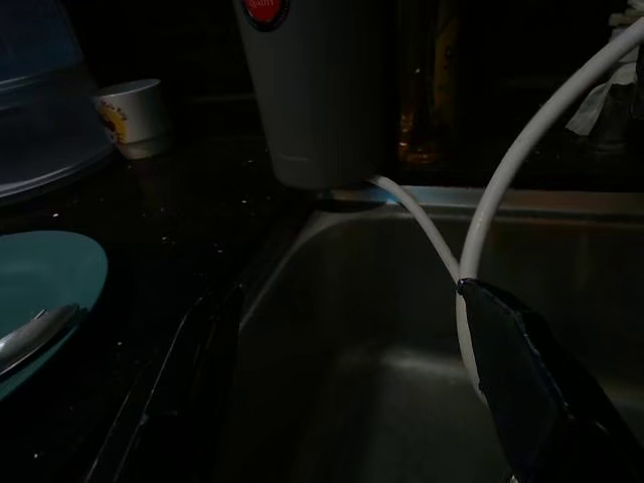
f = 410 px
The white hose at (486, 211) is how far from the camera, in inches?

I'd estimate 9.3 inches.

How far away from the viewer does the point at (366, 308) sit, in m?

That's 0.423 metres.

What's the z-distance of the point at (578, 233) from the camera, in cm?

Close to 33.9 centimetres.

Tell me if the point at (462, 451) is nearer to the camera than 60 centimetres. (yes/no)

yes

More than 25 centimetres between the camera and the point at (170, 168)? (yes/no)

yes

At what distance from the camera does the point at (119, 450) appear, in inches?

Close to 2.4 inches.

